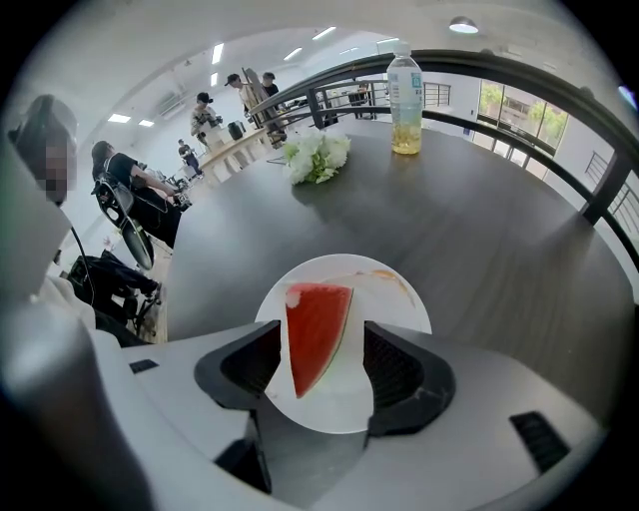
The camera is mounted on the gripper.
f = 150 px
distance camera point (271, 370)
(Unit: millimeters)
approximately 88 millimeters
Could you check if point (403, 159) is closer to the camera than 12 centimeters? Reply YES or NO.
NO
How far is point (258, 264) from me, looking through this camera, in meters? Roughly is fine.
approximately 0.19 meters
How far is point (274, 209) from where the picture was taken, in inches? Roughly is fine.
approximately 10 inches
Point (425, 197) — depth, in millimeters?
approximately 184 millimeters
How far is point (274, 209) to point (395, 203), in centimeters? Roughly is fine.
approximately 20 centimeters
